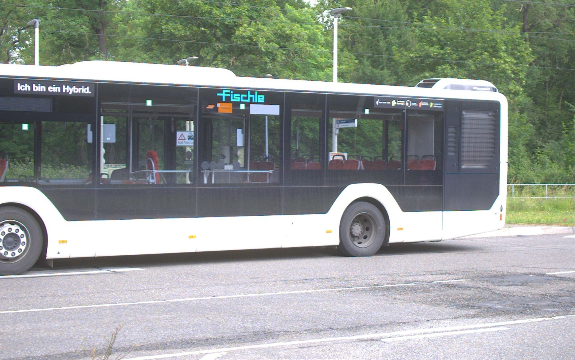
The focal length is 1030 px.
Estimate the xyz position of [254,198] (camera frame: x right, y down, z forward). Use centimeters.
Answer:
(-48, 34, 1588)

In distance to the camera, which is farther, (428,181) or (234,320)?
(428,181)

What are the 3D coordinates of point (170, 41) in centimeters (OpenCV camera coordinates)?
(-498, -581, 4456)

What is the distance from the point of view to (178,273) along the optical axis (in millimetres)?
14521

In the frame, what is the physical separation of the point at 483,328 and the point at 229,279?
4.91m

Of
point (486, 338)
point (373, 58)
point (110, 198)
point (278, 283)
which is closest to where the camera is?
point (486, 338)

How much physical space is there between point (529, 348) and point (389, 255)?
9030mm

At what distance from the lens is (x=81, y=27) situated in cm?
6303

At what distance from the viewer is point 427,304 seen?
38.0 feet

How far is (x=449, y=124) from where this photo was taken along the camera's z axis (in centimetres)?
1804

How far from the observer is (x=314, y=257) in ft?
56.4

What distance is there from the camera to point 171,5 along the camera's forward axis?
142 feet

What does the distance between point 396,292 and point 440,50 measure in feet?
135

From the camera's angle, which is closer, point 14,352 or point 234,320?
point 14,352

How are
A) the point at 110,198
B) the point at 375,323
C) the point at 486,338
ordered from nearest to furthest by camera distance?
1. the point at 486,338
2. the point at 375,323
3. the point at 110,198

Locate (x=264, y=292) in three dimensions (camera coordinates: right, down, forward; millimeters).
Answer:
(-251, 1403, 12525)

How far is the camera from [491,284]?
533 inches

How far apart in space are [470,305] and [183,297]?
3313mm

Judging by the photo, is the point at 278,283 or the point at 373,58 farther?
the point at 373,58

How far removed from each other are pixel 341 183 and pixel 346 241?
0.98m

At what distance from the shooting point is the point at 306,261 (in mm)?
16518

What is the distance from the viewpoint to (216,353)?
328 inches

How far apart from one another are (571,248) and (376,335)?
450 inches
